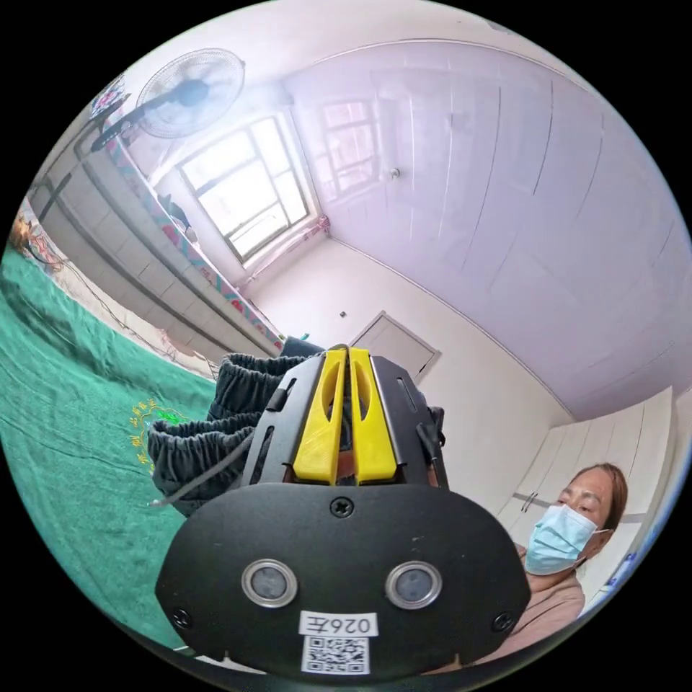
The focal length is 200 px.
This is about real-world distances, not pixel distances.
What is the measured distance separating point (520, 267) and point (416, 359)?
193.9 cm

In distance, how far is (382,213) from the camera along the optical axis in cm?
276.4

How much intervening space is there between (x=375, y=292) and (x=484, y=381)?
2358mm

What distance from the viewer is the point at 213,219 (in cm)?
243.2

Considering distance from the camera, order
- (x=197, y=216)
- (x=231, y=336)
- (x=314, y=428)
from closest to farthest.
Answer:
(x=314, y=428)
(x=231, y=336)
(x=197, y=216)

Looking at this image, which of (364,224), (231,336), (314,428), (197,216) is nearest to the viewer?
(314,428)

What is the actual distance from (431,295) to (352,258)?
69.07 inches

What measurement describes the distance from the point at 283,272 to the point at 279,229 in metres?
0.896

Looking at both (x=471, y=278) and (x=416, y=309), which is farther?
(x=416, y=309)

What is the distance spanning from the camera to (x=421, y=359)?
2.956 m

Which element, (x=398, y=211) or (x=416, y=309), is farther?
(x=416, y=309)

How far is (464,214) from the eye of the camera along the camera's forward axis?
1.863 metres

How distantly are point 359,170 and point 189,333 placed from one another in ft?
10.114

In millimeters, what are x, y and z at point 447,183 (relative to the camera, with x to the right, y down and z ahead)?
(1120, -1921, 1681)

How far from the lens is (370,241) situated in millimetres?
3489

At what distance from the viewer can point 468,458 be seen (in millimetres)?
2299

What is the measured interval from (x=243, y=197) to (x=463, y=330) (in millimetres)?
4377

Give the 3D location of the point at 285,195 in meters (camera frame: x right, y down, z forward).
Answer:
(-1.222, -2.928, 3.043)

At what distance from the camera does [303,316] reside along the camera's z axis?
3451mm

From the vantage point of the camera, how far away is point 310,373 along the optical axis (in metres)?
0.100

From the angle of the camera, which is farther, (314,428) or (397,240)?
(397,240)

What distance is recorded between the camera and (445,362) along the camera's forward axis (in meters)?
2.903

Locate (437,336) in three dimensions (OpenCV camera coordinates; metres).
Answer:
(1.414, -0.237, 3.086)
